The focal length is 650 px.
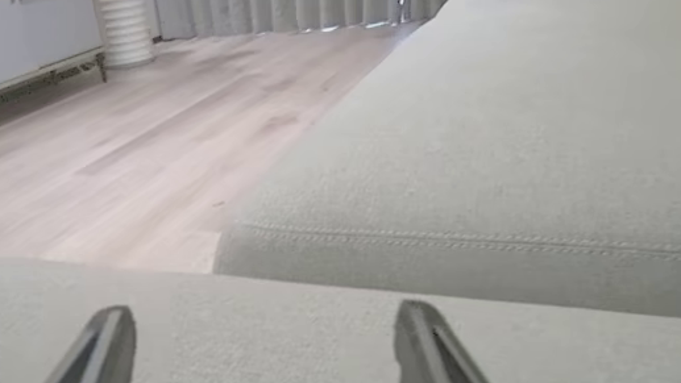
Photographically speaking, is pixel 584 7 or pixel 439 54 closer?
pixel 439 54

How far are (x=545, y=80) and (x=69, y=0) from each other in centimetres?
270.2

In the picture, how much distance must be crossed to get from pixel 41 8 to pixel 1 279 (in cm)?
266.3

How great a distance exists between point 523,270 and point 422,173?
5.27 inches

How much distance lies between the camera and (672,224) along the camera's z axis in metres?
0.500

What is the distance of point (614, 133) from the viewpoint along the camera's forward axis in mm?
621

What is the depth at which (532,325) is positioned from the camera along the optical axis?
0.339 meters

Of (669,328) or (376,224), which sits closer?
(669,328)

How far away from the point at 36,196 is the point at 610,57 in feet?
4.782

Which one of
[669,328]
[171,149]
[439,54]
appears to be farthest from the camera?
[171,149]

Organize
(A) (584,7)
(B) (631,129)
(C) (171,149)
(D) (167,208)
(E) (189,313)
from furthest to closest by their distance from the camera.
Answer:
(C) (171,149) → (D) (167,208) → (A) (584,7) → (B) (631,129) → (E) (189,313)

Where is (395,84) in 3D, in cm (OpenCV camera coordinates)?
(6.9, -13.6, 88.3)

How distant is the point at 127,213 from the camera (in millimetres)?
1526

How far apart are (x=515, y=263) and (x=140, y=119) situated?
6.965 feet

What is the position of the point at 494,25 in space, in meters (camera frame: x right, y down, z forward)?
(0.252, -0.272, 1.164)

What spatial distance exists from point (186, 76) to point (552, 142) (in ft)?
8.708

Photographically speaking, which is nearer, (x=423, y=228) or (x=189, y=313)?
(x=189, y=313)

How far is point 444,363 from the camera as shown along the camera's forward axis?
93 millimetres

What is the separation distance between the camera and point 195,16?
4.086 m

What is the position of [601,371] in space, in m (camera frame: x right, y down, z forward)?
(0.114, 0.080, 0.293)

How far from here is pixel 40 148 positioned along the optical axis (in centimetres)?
218.0

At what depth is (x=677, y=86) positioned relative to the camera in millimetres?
757

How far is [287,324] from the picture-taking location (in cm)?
35.2
